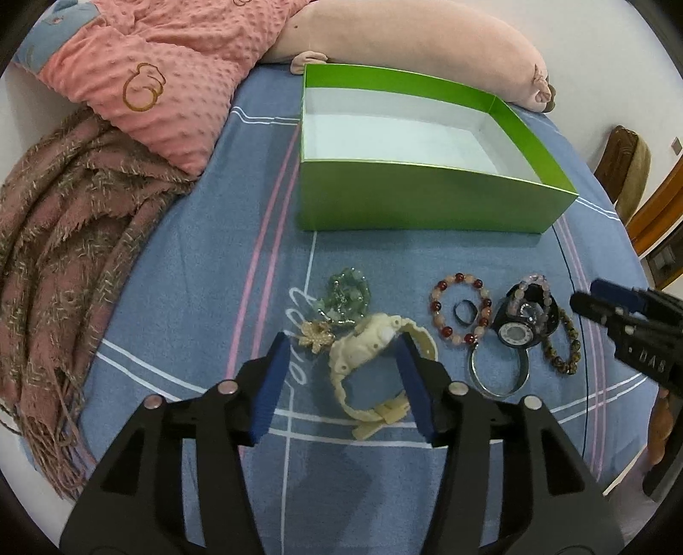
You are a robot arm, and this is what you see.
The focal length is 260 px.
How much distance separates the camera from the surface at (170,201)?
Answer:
~0.203 meters
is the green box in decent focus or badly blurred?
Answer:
decent focus
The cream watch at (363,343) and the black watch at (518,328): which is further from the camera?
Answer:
the black watch
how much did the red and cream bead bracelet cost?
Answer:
can't tell from the photo
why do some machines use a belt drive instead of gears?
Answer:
Belts run quieter, need no lubrication and can span longer gaps between shafts.
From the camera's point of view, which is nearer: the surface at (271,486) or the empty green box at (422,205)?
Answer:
the surface at (271,486)
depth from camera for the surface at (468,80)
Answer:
~0.378 meters
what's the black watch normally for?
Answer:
telling the time
